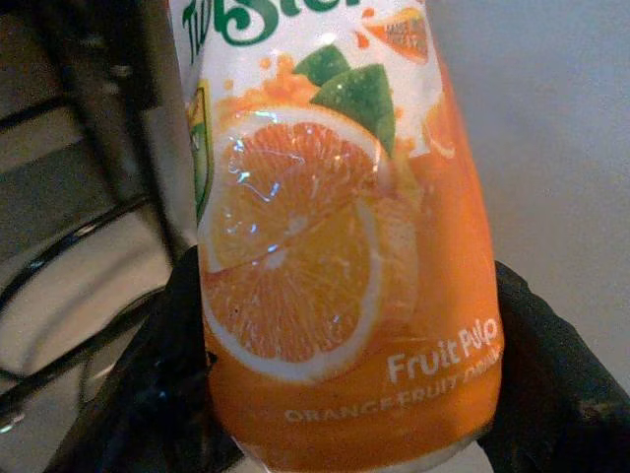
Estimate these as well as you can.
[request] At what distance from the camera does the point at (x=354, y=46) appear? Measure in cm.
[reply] 6.2 cm
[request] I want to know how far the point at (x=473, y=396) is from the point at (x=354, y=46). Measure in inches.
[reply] 2.2 in
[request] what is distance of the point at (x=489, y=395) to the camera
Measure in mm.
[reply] 63 mm
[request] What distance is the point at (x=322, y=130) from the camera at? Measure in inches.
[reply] 2.4 in
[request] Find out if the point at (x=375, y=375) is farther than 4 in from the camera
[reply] no
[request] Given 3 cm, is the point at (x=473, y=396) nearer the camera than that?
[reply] no
